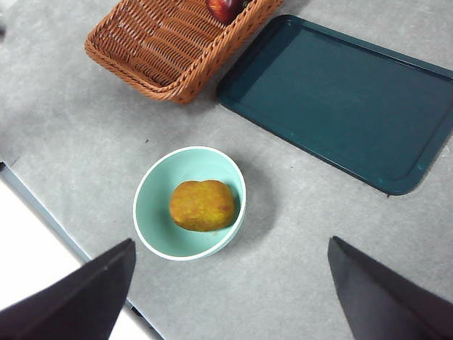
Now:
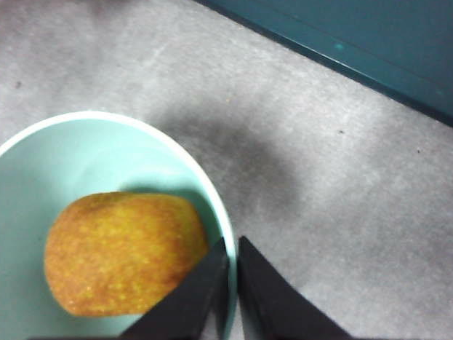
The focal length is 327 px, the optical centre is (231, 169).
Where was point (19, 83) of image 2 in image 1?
[147, 140]
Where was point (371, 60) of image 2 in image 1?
[304, 140]
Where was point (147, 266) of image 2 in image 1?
[211, 199]
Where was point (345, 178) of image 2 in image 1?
[292, 185]
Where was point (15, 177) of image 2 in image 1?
[160, 170]
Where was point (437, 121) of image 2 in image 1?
[329, 165]
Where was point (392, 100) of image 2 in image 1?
[312, 156]
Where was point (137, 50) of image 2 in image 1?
[207, 130]
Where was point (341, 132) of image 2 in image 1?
[291, 167]
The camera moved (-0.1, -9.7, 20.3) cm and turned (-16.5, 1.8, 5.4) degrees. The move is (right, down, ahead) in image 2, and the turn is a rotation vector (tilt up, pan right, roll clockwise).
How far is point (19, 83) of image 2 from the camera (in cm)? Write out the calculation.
In image 1: (147, 140)
Lens distortion: small
With the camera's turn undone = (147, 140) rotated by (16.5, -1.8, -5.4) degrees = (123, 49)
Parallax in x = 123 − 19 = 104 px
Pixels from centre = 123 − 231 = -108 px
Depth = (focal length × move right − pixels from centre × move ahead) ÷ parallax = (327 × (-0.1) − (-108) × 20.3) ÷ 104 = (-32.7 − (-2192.4)) ÷ 104 = 2159.7 ÷ 104 = 20.8 cm
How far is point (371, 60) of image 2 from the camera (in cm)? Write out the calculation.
In image 1: (304, 140)
Lens distortion: small
With the camera's turn undone = (304, 140) rotated by (16.5, -1.8, -5.4) degrees = (290, 33)
Parallax in x = 290 − 371 = -81 px
Pixels from centre = 290 − 231 = 59 px
Depth = (focal length × move right − pixels from centre × move ahead) ÷ parallax = (327 × (-0.1) − 59 × 20.3) ÷ (-81) = (-32.7 − 1197.7) ÷ (-81) = -1230.4 ÷ (-81) = 15.2 cm
